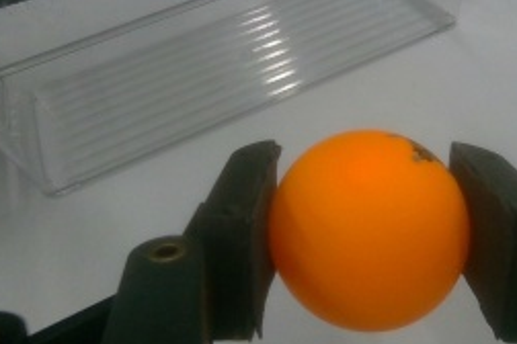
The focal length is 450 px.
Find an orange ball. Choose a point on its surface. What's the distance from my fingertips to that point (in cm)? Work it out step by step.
Where the fingertips would meet: at (356, 171), depth ≈ 11.2 cm
Orange ball: at (368, 222), depth ≈ 7.5 cm
Forward = object depth − fingertip depth = 7.5 − 11.2 = -3.7 cm
Right of the fingertips ≈ -0.1 cm
Down from the fingertips ≈ 0.7 cm
Distance = √(forward² + right² + down²) = √((-3.7)² + (-0.1)² + 0.7²) = 3.8 cm
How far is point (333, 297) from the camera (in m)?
0.077
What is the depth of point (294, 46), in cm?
27.5
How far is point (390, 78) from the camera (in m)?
0.252
